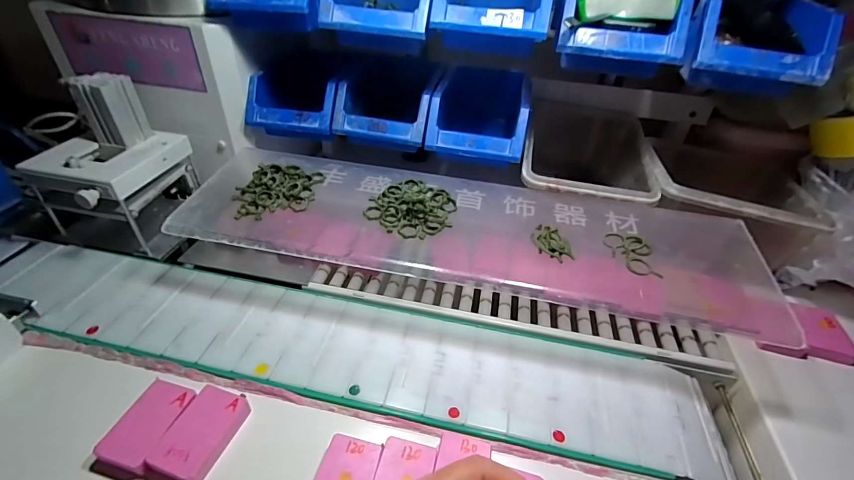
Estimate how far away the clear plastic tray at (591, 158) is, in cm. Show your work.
Endpoints: (521, 167), (660, 187)
Physical size ≈ 20.2 cm
Size in pixels = √((660 - 521)² + (187 - 167)²) = 140 px
Focal length ≈ 400 px
Depth = focal length × physical size / size in pixels = 400 × 20.2 / 140 = 57.7 cm
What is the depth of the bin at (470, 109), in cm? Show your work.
Endpoints: (430, 104), (528, 120)
Physical size ≈ 14.0 cm
Size in pixels = √((528 - 430)² + (120 - 104)²) = 99 px
Depth = focal length × physical size / size in pixels = 400 × 14.0 / 99 = 56.6 cm
